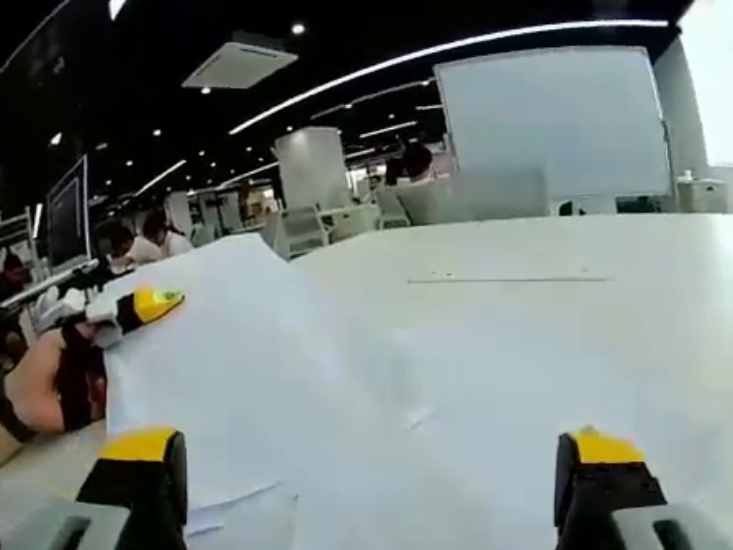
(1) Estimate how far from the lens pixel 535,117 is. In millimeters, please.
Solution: It's roughly 1080 mm from the lens.
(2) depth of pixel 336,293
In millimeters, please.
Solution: I'd say 536 mm.
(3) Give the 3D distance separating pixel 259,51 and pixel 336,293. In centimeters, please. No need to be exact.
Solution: The distance is about 324 cm.
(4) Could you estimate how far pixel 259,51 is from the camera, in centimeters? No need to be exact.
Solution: Estimated at 270 cm.
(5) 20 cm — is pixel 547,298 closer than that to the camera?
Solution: nope
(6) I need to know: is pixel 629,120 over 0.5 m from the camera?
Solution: yep
